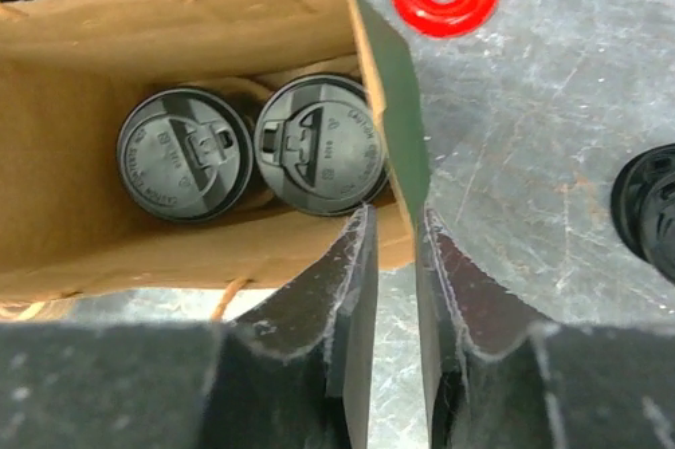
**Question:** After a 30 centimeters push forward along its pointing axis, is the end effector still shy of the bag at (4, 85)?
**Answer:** no

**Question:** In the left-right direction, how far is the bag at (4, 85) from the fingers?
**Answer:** 18.8 centimeters to the left

